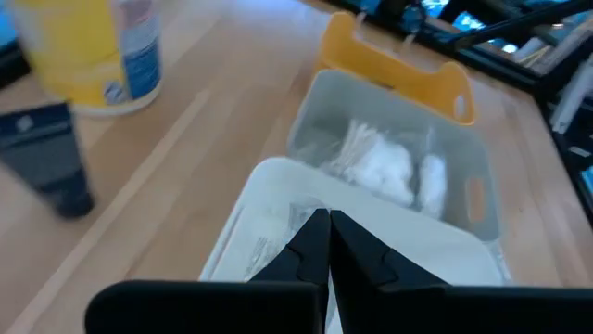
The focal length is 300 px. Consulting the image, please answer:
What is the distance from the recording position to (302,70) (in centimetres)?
43.4

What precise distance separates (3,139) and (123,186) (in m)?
0.102

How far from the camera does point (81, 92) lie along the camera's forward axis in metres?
0.261

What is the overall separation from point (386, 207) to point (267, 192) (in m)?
0.093

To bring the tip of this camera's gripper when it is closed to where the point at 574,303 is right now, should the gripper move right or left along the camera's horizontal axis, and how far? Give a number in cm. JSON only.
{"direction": "right", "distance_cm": 2.2}

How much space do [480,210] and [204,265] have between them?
9.94 inches

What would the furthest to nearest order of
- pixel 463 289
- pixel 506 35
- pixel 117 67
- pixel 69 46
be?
1. pixel 506 35
2. pixel 117 67
3. pixel 69 46
4. pixel 463 289

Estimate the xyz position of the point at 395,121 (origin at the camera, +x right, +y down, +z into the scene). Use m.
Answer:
(0.107, -0.055, 0.335)

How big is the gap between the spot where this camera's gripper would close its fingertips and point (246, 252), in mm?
151

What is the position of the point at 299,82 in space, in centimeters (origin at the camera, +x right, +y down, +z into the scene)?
(0.1, -12.2, 41.6)

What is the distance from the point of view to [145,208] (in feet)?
0.827

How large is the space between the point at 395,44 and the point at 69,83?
52.8 centimetres

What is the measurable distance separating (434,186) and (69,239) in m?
0.302

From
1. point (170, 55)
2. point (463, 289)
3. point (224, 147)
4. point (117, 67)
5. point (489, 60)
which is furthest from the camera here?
point (489, 60)

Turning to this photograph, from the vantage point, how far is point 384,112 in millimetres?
331

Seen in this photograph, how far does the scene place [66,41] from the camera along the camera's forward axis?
0.223 m

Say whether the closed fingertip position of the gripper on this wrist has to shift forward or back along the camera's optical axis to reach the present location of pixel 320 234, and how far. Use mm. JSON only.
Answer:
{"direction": "back", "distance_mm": 27}

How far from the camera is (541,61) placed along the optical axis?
670 millimetres

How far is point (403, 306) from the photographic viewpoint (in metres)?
0.046

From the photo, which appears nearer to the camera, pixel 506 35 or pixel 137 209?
pixel 137 209

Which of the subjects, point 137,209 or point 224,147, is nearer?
point 137,209

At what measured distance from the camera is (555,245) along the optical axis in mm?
379

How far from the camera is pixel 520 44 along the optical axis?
748 mm

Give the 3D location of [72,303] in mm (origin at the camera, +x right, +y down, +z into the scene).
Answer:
(-153, 90, 200)

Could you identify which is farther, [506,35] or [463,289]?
[506,35]

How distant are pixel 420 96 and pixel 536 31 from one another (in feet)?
1.652

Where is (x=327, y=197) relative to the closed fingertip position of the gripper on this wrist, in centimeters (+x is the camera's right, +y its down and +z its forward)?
(1.2, 0.2, 12.7)
